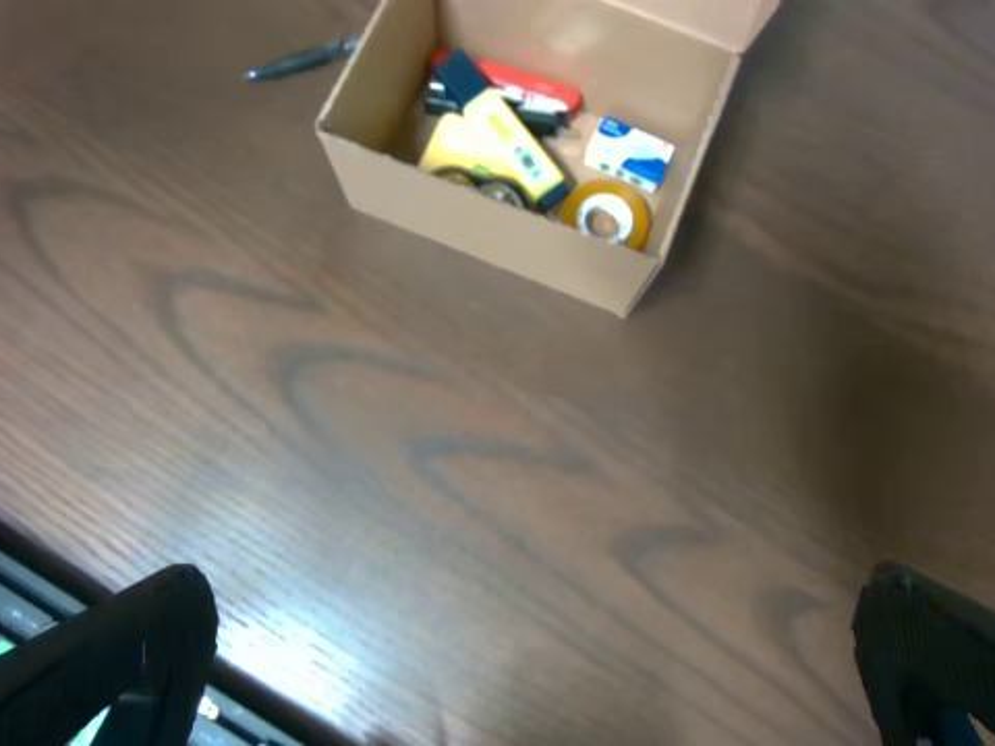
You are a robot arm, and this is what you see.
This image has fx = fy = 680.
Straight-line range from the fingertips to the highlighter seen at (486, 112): 15 in.
